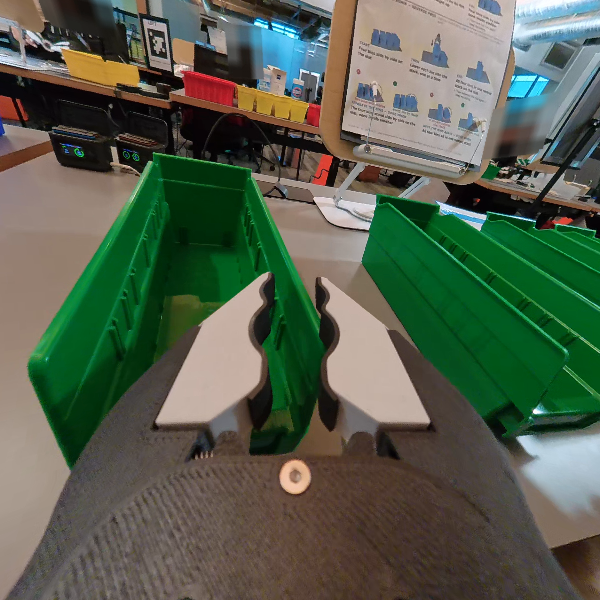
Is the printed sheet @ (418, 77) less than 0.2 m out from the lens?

no

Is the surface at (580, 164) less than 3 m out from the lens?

yes

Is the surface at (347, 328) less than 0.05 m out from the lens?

no

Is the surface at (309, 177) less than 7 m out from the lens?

yes

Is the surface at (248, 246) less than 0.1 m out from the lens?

no

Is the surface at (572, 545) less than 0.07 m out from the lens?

no

